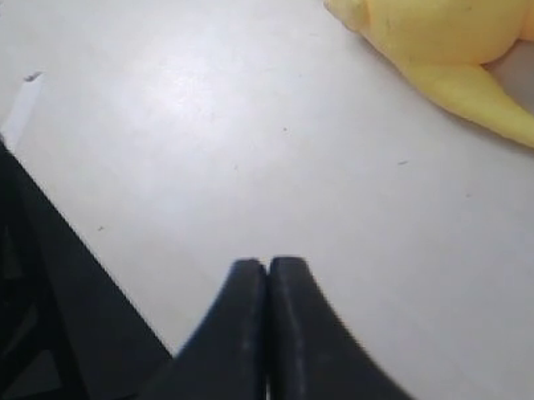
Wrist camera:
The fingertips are 0.221 m off the table.
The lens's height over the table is 0.333 m.
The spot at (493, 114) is 0.016 m above the table.
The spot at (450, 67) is 0.028 m above the table.
